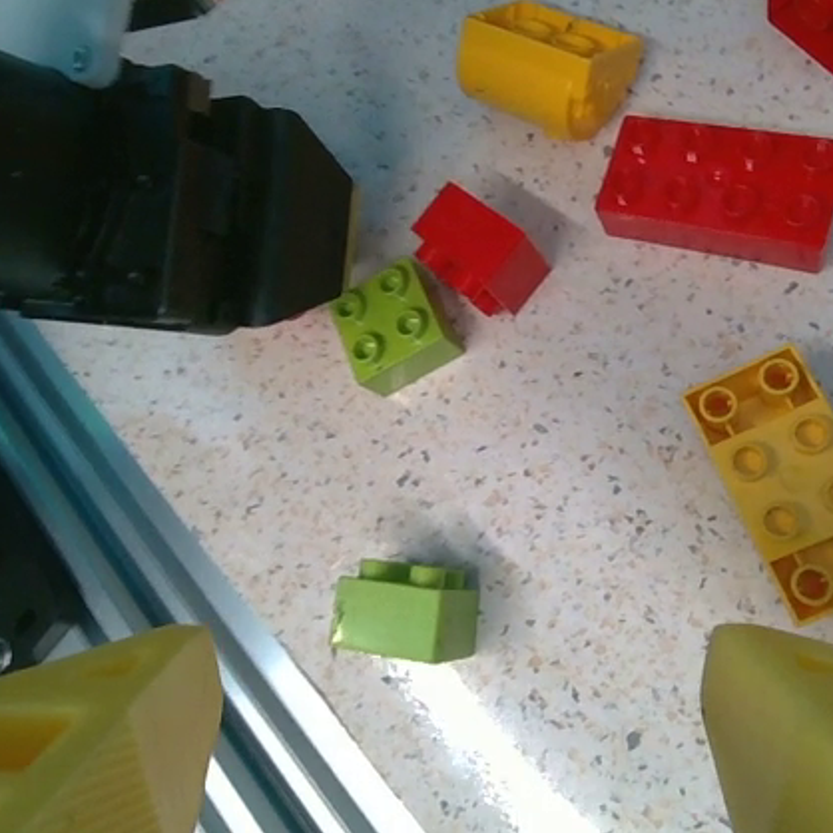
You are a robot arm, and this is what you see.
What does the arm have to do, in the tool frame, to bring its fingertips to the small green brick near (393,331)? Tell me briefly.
Move 1.9cm to the left, 2.2cm down and 15.4cm forward.
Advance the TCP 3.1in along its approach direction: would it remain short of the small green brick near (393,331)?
yes
